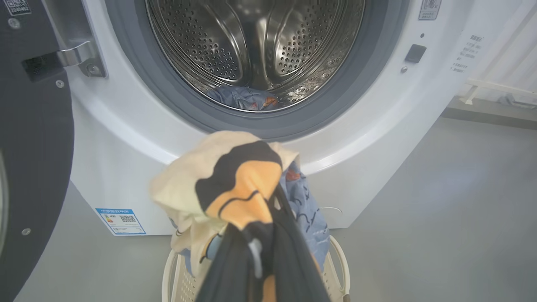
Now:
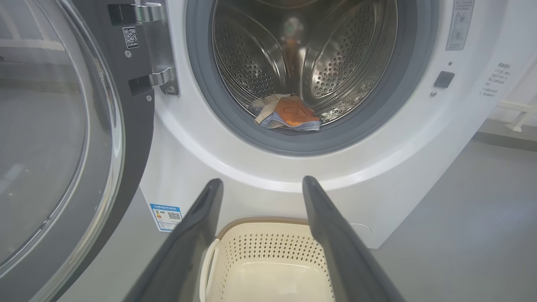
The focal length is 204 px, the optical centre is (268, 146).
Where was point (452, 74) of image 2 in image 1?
[423, 48]
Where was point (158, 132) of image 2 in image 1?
[84, 125]
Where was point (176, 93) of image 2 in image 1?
[102, 74]
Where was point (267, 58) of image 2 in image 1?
[223, 30]
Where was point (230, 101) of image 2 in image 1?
[175, 82]
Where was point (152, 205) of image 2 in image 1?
[98, 210]
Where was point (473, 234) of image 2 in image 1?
[430, 202]
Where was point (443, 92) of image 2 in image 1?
[414, 67]
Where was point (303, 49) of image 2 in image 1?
[263, 20]
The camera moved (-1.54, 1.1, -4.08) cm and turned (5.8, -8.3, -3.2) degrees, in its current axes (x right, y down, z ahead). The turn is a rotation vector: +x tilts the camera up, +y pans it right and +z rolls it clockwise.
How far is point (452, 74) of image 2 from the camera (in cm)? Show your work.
In image 1: (423, 48)
Lens distortion: too large to triangulate
Estimated depth ≈ 27.8 cm
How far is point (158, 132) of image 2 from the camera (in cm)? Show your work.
In image 1: (84, 125)
Lens distortion: too large to triangulate
Estimated depth ≈ 32.4 cm
